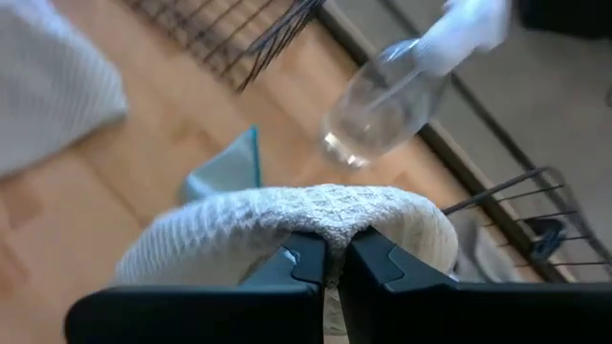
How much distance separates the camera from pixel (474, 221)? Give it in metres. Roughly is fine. 0.41 m
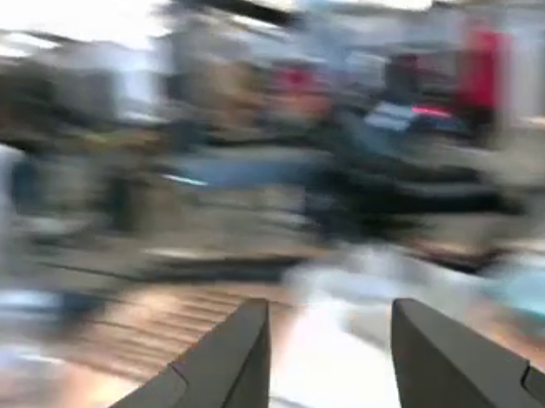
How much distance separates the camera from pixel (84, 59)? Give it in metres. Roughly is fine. 4.01 m
